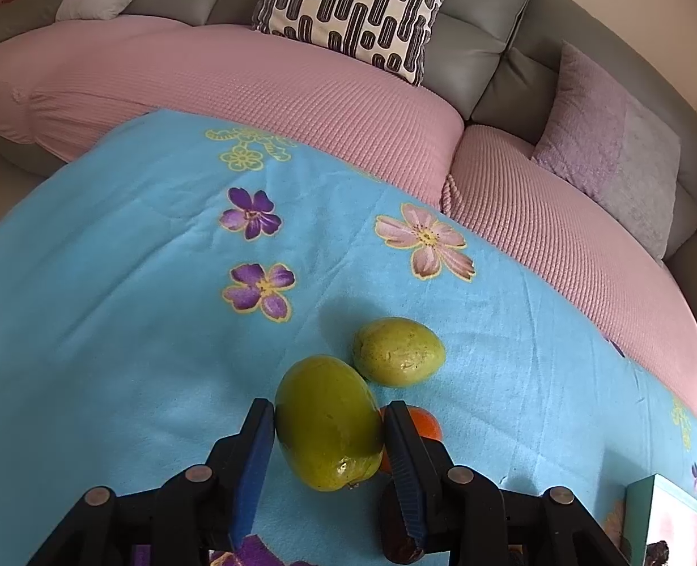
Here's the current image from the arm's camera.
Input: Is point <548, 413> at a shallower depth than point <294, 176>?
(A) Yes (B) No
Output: (A) Yes
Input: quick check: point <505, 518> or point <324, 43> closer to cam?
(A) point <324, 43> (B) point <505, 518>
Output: (B) point <505, 518>
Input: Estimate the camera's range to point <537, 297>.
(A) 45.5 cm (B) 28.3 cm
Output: (B) 28.3 cm
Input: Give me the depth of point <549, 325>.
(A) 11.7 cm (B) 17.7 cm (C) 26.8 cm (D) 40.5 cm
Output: (C) 26.8 cm
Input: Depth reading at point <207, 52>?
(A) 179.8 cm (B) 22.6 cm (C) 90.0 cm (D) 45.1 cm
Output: (D) 45.1 cm
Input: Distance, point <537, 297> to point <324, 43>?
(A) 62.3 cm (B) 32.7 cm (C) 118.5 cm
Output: (A) 62.3 cm
